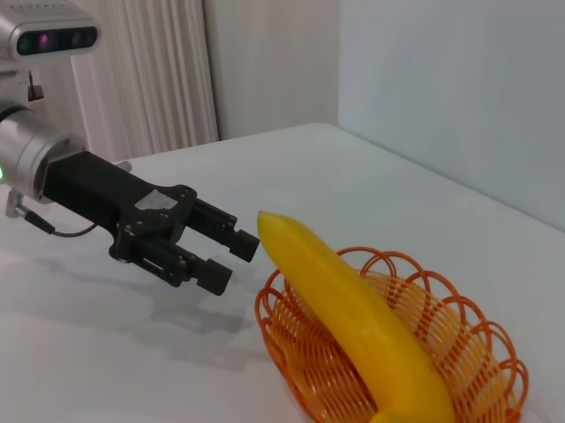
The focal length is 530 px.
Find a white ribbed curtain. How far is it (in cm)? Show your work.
Location: (159, 79)
Opposite edges: (74, 83), (208, 66)
Size in pixels = sqrt((208 - 74)^2 + (83 - 66)^2) = 135 px
Actual size: about 34.3 cm
Depth = focal length * actual size / size in pixels = 530 * 34.3 / 135 = 134.7 cm
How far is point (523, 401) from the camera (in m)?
0.29
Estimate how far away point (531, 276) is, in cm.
41.7
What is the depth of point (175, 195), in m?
0.37
